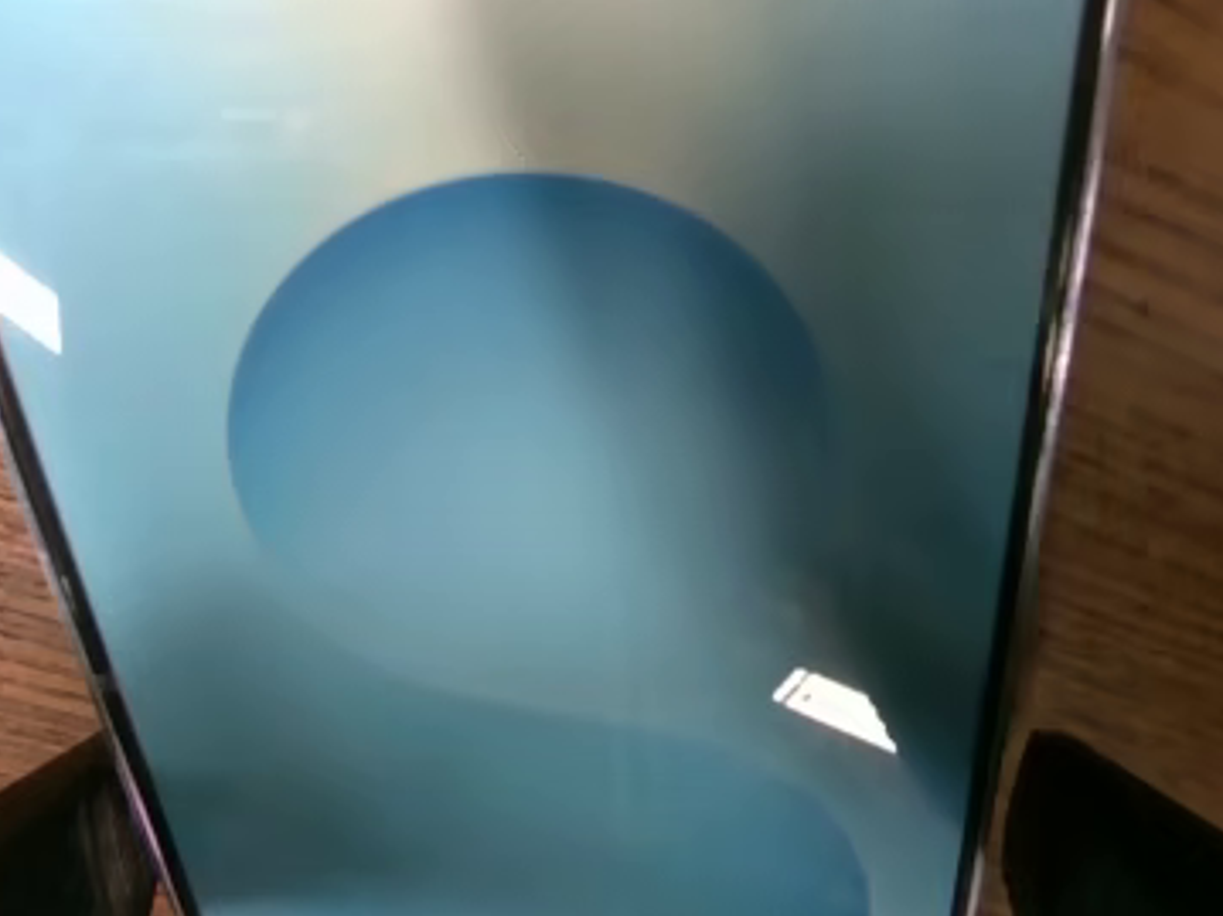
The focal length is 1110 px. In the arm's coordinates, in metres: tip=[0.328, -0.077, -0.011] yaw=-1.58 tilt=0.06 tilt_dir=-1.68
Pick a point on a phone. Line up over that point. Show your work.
Phone: pixel (492, 120)
Where the gripper would land: (594, 787)
Error right in the picture ≈ -0.007 m
Error up in the picture ≈ 0.057 m
Picture right, in the arm's axes = (cos(yaw), sin(yaw)) = (cos(-1.58), sin(-1.58)) = (-0.009, -1.000)
Picture up, in the arm's axes = (-sin(yaw), cos(yaw)) = (1.000, -0.009)
Move = error right × picture right + error up × picture up = -0.007 × (-0.009, -1.000) + 0.057 × (1.000, -0.009) = (0.057, 0.006) m
Goal = tip + move = (0.328, -0.077) + (0.057, 0.006) = (0.385, -0.071) m
Distance to move = √(0.057² + 0.006²) = 0.057 m
Lined up to begin with (within 0.02 m)? 0.057 ≥ 0.02, so no
